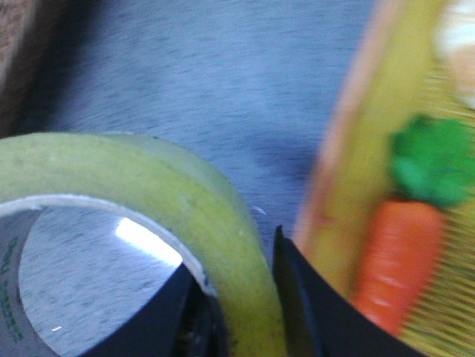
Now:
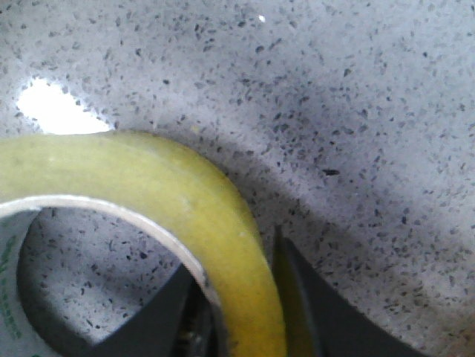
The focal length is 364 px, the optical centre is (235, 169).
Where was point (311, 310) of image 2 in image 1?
on the gripper
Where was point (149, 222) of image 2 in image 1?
moved
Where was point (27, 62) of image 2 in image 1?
hidden
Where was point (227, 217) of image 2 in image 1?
moved
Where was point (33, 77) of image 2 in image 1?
hidden
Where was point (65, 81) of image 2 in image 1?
hidden
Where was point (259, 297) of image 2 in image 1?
moved
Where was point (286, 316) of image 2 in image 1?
on the gripper
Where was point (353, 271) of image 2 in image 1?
hidden
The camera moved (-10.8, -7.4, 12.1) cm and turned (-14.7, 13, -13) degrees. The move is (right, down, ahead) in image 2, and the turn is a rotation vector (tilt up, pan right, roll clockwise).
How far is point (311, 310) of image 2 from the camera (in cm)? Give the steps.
Same point in image 1: it moves with the camera, so can't triangulate
Depth by eye ≈ 7.3 cm
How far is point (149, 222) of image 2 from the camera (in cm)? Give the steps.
Same point in image 1: it moved, so can't triangulate
Depth by eye ≈ 8.3 cm
